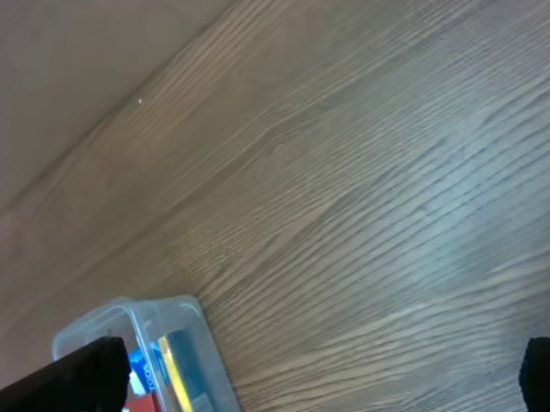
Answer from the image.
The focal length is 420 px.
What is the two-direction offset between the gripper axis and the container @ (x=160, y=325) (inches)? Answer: Left by 6.3 inches, down by 8.1 inches
